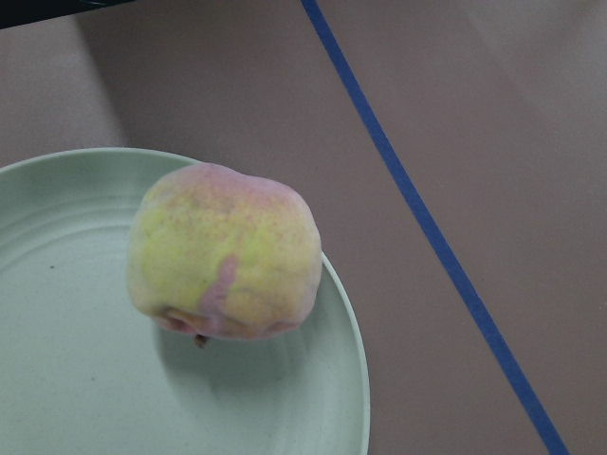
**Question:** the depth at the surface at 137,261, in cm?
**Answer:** 16.2 centimetres.

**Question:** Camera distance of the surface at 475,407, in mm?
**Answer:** 225 millimetres.

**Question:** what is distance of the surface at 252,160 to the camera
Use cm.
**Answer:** 25.8 centimetres.

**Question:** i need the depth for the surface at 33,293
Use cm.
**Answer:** 21.0 centimetres.

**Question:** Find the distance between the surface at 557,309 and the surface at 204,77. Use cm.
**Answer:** 25.3 centimetres.

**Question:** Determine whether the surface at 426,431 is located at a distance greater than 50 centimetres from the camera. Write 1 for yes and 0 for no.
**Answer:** 0

